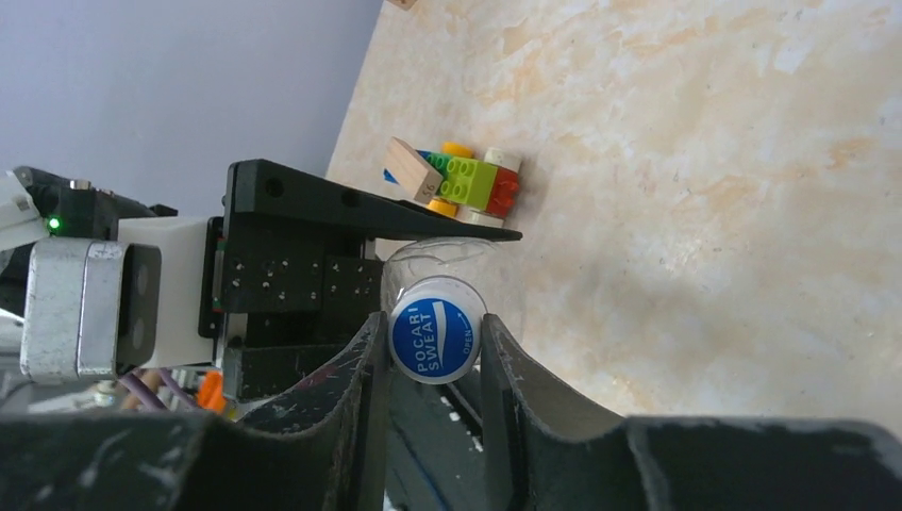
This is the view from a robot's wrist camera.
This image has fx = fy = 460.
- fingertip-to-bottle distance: 1.4 centimetres.
